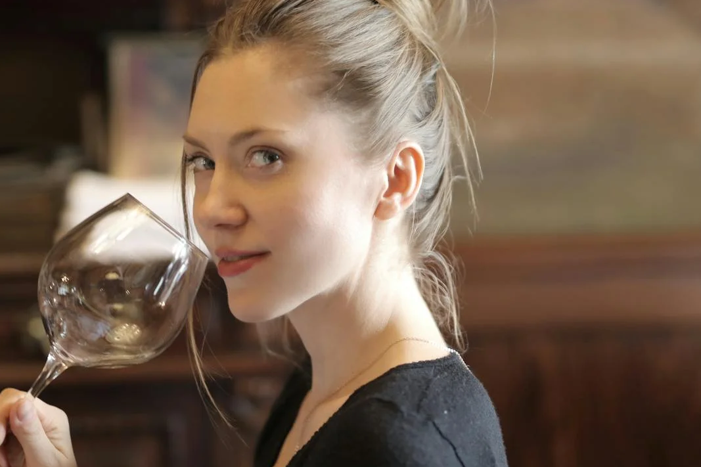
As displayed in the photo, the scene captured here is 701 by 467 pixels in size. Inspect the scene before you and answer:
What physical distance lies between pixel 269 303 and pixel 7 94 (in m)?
1.53

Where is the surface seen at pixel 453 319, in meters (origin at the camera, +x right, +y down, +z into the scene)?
(0.11, 0.09, 1.48)

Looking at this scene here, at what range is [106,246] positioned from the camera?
1162 mm

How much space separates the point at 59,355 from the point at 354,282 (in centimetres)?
26

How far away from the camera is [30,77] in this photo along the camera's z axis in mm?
2558

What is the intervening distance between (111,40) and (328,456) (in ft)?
5.00

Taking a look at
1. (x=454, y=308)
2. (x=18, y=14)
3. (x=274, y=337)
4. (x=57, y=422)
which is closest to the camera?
(x=57, y=422)

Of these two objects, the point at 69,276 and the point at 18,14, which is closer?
the point at 69,276

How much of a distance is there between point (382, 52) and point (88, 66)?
1.42 m

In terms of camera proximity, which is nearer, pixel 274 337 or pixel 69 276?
pixel 69 276

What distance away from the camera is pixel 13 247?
2250mm

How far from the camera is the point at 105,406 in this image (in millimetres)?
2241

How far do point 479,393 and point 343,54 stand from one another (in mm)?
304

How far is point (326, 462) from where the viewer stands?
0.99 meters

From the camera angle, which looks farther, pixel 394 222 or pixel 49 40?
pixel 49 40

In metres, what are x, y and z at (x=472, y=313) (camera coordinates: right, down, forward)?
(0.22, 0.15, 2.63)

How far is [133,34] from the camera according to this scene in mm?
2493

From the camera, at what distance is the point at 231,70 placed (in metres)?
1.21

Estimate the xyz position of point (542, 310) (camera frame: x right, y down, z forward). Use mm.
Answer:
(354, 142, 2643)

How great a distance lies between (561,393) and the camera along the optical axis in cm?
267

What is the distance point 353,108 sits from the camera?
121 cm

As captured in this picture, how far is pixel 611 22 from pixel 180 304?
170 cm

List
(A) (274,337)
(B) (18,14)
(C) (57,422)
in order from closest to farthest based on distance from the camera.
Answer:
(C) (57,422)
(A) (274,337)
(B) (18,14)
